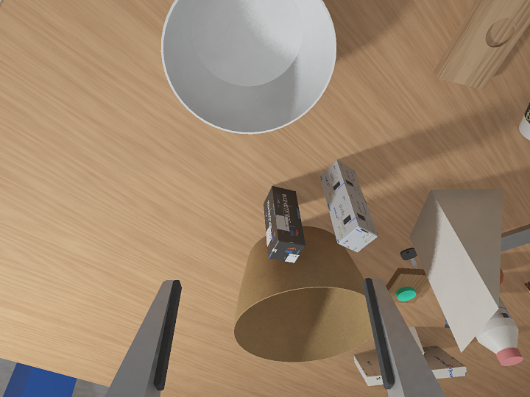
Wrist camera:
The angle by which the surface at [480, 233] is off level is 90°.
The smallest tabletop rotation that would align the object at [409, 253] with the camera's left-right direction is 59°.
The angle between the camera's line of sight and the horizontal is 47°.
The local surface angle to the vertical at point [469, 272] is 0°.
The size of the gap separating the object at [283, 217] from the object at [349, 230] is 35 mm.
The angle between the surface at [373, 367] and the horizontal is 43°.
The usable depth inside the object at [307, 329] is 107 mm.
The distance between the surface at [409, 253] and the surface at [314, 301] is 157 mm.
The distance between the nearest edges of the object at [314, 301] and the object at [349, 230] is 53 mm.
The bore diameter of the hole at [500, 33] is 25 mm.
